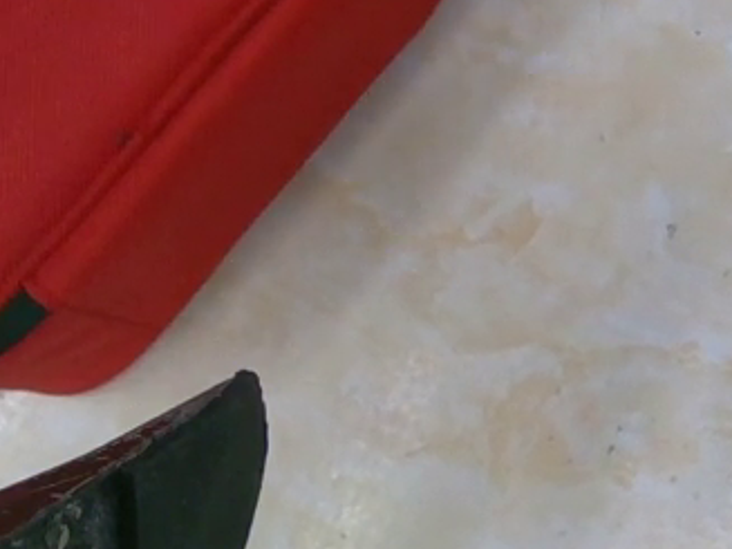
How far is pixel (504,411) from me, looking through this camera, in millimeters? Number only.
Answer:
353
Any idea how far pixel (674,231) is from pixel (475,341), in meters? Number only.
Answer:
0.085
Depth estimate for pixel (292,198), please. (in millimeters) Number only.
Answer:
381
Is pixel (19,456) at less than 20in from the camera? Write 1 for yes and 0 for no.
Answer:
1
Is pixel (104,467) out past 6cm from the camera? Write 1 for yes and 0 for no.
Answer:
1
